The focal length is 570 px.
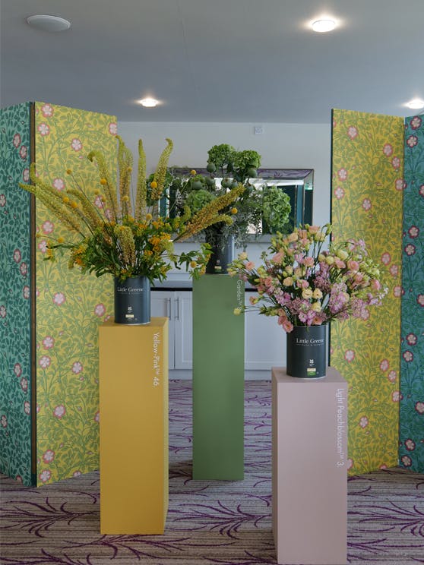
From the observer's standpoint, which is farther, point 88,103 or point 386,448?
point 88,103

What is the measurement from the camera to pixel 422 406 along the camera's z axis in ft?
11.2

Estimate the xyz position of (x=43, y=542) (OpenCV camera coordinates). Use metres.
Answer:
(-0.77, 1.20, 2.63)

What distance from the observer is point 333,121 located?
3.24 meters

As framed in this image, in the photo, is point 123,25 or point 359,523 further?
point 123,25

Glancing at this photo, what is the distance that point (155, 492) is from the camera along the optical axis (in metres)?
2.68

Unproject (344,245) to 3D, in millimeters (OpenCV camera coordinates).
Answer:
(582, -162, 2514)

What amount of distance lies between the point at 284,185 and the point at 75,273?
11.3ft

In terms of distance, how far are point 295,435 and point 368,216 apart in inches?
59.8

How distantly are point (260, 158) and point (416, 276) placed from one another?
1158 millimetres

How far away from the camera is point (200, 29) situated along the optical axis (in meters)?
3.58

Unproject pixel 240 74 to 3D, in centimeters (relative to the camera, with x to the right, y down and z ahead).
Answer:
(22, -161, 444)

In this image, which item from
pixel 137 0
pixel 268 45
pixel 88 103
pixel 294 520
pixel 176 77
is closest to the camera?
pixel 294 520

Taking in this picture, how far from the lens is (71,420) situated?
133 inches

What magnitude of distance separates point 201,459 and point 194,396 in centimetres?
37

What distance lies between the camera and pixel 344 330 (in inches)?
132

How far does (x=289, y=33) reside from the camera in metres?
3.64

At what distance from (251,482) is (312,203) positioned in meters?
3.62

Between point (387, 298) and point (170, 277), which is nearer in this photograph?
point (387, 298)

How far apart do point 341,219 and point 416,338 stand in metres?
0.84

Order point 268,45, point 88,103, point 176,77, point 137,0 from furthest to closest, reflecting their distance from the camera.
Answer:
point 88,103
point 176,77
point 268,45
point 137,0

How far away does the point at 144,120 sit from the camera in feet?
20.2

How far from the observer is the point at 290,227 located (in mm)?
3168
